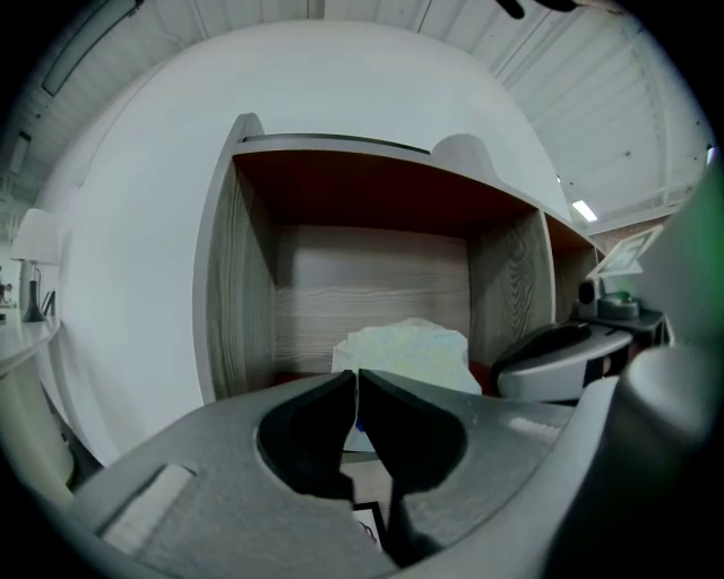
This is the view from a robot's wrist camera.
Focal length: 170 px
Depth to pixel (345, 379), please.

96 mm

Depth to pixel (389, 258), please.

239 mm

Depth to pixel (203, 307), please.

79 mm

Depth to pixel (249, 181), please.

117 mm

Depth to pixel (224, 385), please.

89 mm

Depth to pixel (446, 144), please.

165 mm

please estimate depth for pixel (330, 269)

226 mm

